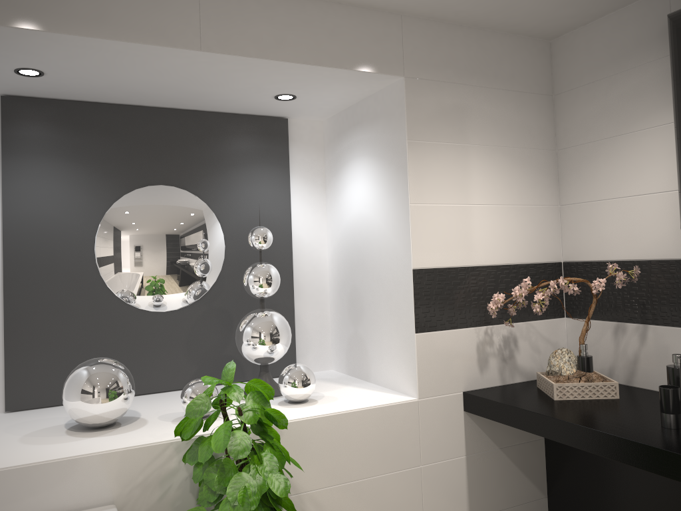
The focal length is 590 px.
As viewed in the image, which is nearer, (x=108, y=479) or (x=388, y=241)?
(x=108, y=479)

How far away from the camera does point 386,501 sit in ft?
7.97

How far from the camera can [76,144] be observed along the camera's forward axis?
8.97 ft

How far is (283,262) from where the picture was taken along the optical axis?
10.4ft

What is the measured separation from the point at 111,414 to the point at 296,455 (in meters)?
0.71

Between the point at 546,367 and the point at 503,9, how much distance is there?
168 cm

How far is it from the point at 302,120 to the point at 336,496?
194cm

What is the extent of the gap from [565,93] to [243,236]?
5.82 feet

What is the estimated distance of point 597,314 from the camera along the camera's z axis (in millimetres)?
2771

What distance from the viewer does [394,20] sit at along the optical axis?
2.58m

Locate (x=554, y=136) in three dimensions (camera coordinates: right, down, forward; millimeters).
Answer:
(1078, -501, 2972)

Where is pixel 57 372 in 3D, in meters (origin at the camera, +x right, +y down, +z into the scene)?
(-1.27, 0.61, 2.65)

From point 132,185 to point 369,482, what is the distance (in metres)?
1.73

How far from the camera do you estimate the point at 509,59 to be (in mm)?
2867

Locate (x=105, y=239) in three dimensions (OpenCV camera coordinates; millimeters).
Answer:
(-1097, 17, 2750)

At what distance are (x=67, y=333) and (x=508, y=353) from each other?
2030 millimetres

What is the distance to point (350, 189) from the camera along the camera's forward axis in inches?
120

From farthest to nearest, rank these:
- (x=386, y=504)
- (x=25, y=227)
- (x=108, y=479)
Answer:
(x=25, y=227), (x=386, y=504), (x=108, y=479)

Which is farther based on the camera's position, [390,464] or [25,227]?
[25,227]

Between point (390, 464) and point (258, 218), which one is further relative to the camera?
point (258, 218)

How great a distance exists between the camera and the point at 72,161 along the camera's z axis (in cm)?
272

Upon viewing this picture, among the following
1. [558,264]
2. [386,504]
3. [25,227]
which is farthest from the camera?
[558,264]

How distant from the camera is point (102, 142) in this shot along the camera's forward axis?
2.78 metres
